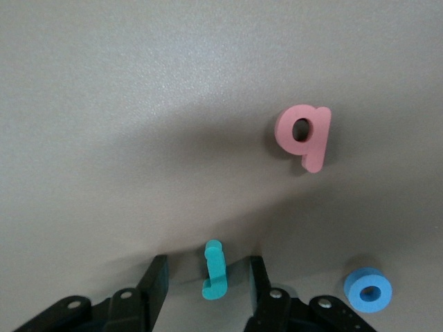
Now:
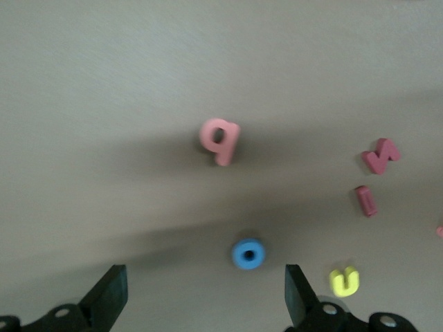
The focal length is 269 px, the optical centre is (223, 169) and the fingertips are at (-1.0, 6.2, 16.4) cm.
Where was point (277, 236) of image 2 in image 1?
[406, 266]
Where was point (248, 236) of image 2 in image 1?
[367, 265]
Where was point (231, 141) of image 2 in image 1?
[322, 135]
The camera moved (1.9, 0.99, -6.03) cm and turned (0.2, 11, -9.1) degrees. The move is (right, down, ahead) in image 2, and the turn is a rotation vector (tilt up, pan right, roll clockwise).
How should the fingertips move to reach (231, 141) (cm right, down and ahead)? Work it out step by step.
Match in image 1: (322, 135)
Lens distortion: small
With the camera's turn undone = (322, 135) rotated by (-0.2, -11, 9.1) degrees = (271, 149)
Parallax in x = 271 - 231 = 40 px
Pixels from centre = 271 - 223 = 48 px
Depth = (focal length * move right - pixels from centre * move ahead) / parallax = (269 * 1.9 - 48 * (-6.03)) / 40 = (511.1 - (-289.44)) / 40 = 800.54 / 40 = 20.0 cm
Right of the camera = (x - centre x) * depth / focal length = (231 - 223) * 20.0 / 269 = 0.6 cm
Down from the camera = (y - centre y) * depth / focal length = (141 - 169) * 20.0 / 269 = -2.1 cm
Offset = (right, down, depth) - fingertips = (0.6, -2.1, 20.0) - (-1.0, 6.2, 16.4) = (1.6, -8.3, 3.6) cm
Is that point where the fingertips would close? no
